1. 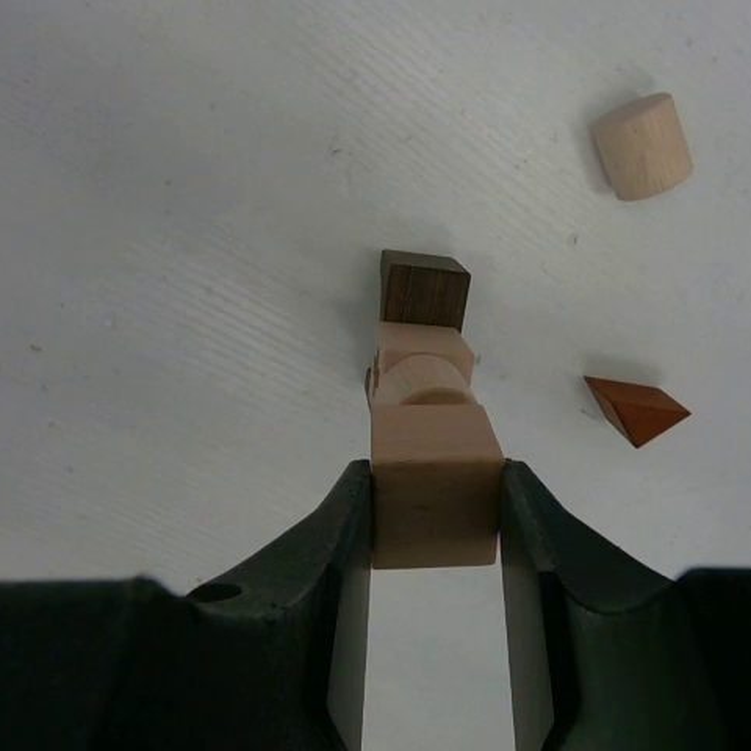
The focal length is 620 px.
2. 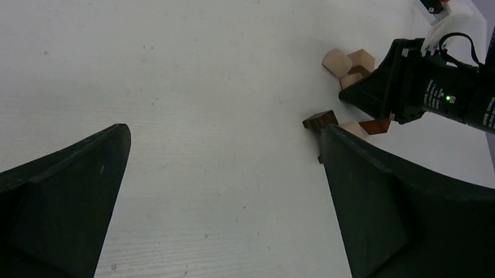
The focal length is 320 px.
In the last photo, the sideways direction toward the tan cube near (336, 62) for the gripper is right.
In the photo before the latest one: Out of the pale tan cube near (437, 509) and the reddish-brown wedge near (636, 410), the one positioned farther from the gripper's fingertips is the reddish-brown wedge.
